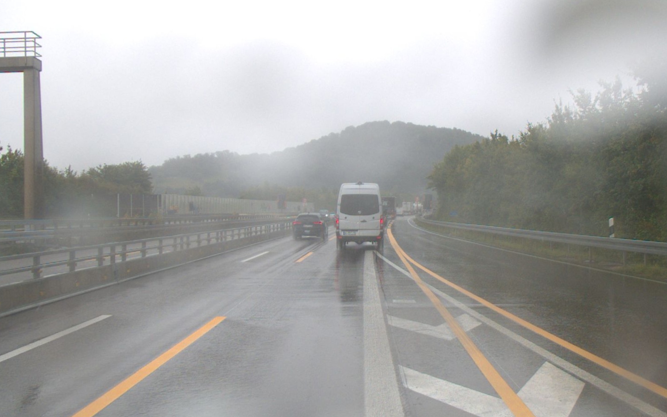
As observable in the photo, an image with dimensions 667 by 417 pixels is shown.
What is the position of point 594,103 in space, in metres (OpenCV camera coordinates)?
(12.58, -4.84, 35.41)

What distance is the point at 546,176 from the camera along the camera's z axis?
4018cm

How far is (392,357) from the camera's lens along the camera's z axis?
26.0 feet

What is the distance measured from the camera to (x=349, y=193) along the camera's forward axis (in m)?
30.0

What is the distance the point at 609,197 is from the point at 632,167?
3.61 metres

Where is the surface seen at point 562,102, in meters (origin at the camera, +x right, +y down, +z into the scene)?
(12.02, -5.33, 38.64)

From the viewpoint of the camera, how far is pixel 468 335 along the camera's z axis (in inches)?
373

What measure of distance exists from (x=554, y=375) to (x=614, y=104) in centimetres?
2868

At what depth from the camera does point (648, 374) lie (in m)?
7.00

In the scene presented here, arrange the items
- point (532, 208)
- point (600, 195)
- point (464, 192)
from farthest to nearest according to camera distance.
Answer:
point (464, 192) > point (532, 208) > point (600, 195)

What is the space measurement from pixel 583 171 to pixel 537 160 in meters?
9.58

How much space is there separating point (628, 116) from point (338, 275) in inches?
536

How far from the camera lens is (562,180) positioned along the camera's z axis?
38.1m

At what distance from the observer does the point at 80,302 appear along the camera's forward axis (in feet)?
45.3

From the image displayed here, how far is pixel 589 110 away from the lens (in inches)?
1395

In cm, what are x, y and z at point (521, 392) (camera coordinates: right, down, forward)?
(163, 152, 639)

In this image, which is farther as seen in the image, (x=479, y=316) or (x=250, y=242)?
(x=250, y=242)

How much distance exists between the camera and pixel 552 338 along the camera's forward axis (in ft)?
30.5

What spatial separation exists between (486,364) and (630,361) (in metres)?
1.51

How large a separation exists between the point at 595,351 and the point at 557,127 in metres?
34.0

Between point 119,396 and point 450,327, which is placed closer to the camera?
point 119,396

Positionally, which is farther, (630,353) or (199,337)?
(199,337)

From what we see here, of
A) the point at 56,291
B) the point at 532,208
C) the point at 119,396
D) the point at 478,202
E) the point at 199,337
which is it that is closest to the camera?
the point at 119,396
